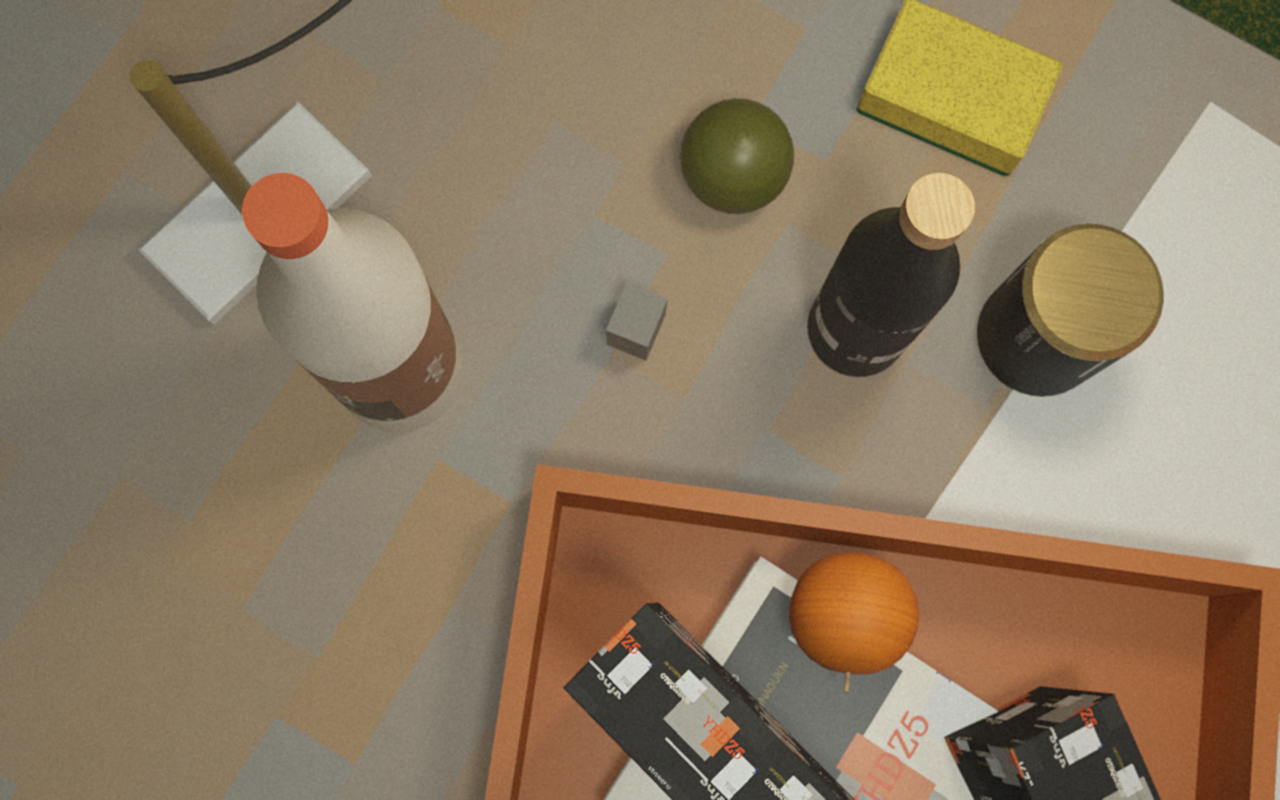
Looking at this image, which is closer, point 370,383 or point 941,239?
point 941,239

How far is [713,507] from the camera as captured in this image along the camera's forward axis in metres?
0.769

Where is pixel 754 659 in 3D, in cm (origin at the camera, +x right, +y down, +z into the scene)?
(6.2, 14.1, 79.2)

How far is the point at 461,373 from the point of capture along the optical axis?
848 mm

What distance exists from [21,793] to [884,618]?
487 mm

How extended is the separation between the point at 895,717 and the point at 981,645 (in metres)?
0.077

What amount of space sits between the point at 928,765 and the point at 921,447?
0.600 ft

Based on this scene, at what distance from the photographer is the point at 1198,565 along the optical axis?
0.766 metres

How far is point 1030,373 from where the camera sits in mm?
811

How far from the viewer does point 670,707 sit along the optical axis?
608mm

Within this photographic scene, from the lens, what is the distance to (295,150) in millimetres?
866

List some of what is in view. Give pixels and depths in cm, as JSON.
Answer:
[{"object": "block", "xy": [636, 321], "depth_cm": 82.5}, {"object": "bottle", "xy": [891, 278], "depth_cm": 69.7}]

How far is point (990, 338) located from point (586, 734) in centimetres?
32.1

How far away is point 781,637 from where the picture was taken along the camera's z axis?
794 millimetres

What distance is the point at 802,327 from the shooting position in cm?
86.5

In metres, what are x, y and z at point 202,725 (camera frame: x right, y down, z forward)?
(-0.246, 0.183, 0.819)

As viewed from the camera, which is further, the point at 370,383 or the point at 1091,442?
the point at 1091,442

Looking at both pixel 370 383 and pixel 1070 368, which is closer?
pixel 370 383
